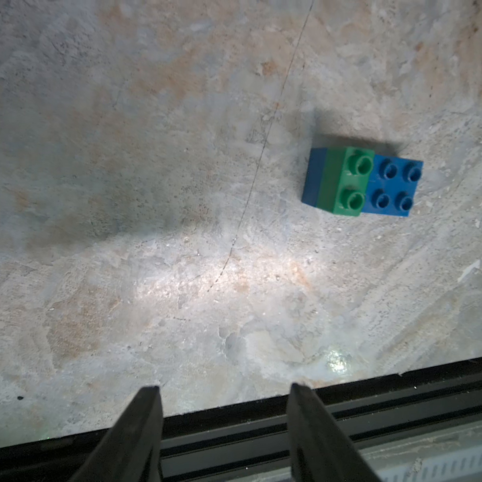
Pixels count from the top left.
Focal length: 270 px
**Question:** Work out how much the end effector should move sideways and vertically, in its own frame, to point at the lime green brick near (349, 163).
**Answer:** To line the gripper up with the lime green brick near (349, 163) in its own frame, it should move 0.063 m right and 0.062 m up.

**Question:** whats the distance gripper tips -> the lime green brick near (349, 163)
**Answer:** The lime green brick near (349, 163) is 0.116 m away.

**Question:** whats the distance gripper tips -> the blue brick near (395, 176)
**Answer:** The blue brick near (395, 176) is 0.144 m away.

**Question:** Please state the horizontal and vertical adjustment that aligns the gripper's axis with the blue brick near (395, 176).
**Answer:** To line the gripper up with the blue brick near (395, 176) in its own frame, it should move 0.098 m right and 0.051 m up.

